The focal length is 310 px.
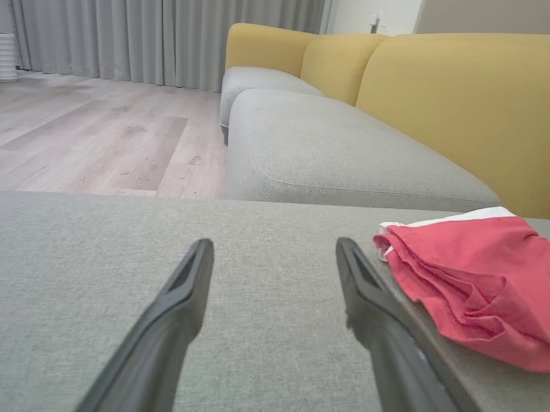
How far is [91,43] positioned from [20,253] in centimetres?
364.1

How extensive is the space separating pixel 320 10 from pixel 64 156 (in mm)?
3001

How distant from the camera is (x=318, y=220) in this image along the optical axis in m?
0.352

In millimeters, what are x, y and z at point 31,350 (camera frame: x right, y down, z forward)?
(-132, 79, 159)

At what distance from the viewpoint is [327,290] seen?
0.763 ft

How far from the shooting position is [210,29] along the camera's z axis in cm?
320.6

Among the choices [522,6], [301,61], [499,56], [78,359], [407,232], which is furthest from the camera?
[301,61]

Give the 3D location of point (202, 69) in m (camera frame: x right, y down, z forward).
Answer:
(-0.765, -1.435, 3.351)

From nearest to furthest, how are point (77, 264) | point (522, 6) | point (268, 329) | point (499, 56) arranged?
1. point (268, 329)
2. point (77, 264)
3. point (499, 56)
4. point (522, 6)

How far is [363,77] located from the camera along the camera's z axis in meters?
1.527

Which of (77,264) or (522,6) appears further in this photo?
(522,6)

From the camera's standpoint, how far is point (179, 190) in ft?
3.942

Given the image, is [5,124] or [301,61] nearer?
[5,124]

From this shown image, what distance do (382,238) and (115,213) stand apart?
25.7 centimetres

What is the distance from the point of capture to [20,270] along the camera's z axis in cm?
21.5

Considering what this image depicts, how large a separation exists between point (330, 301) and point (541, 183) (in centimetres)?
66.7

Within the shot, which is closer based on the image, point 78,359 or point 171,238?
point 78,359

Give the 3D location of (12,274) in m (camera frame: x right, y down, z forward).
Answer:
(-0.185, 0.048, 0.210)

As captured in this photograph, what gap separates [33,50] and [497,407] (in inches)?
161.33

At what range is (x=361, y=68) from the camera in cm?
155.8

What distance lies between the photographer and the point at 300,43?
2.543 meters

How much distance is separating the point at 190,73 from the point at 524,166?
129.87 inches

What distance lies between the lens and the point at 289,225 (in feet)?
1.073
